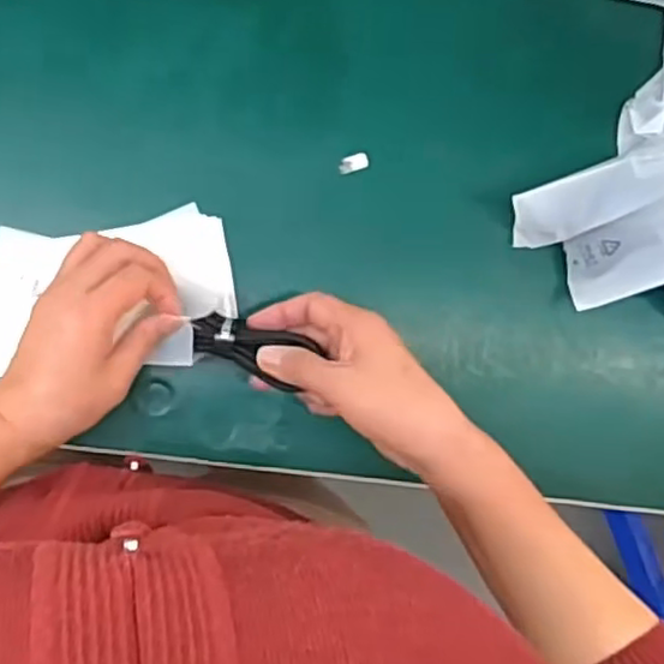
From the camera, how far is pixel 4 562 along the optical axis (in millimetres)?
231

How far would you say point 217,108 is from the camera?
0.523 meters

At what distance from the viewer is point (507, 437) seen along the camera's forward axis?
1.881ft

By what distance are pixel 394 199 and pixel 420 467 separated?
19.8 cm

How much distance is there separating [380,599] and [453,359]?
1.096 feet

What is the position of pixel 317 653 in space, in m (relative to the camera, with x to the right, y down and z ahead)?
(-0.005, 0.087, 0.222)

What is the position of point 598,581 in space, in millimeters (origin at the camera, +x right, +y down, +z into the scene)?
(129, 120, 414)

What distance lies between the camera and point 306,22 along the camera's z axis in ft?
1.733

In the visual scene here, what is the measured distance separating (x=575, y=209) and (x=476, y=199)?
2.67 inches

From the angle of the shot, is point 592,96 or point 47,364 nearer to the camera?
point 47,364

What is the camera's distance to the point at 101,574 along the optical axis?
0.756 ft

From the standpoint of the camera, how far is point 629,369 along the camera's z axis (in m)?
0.574

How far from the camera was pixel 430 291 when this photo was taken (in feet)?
1.811

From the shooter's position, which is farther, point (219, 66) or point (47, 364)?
point (219, 66)

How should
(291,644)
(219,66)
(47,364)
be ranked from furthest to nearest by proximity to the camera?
(219,66) → (47,364) → (291,644)

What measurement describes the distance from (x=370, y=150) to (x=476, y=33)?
0.114 m

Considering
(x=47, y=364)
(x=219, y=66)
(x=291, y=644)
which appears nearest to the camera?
(x=291, y=644)

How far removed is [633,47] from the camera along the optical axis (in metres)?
0.567

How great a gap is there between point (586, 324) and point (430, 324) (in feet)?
0.363

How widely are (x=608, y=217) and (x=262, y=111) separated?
24.3cm

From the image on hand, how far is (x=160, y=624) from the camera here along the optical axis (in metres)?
0.222

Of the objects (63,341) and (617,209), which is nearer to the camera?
(63,341)

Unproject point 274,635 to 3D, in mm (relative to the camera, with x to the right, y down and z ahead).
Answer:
(-17, 84, 225)
